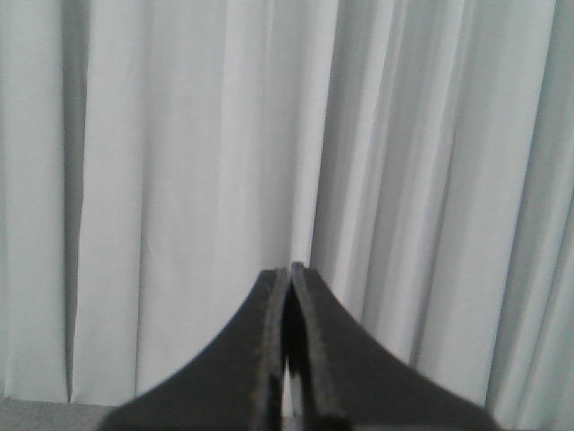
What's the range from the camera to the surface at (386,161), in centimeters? 67.9 cm from the camera.
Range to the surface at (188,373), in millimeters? Depth: 68 mm.
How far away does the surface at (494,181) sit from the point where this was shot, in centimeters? The camera is 67.9 cm from the surface at (494,181).
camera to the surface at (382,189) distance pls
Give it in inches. Estimated at 27.2 in.
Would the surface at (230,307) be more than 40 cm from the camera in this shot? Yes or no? Yes.
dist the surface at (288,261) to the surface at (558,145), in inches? It's about 18.0 in.
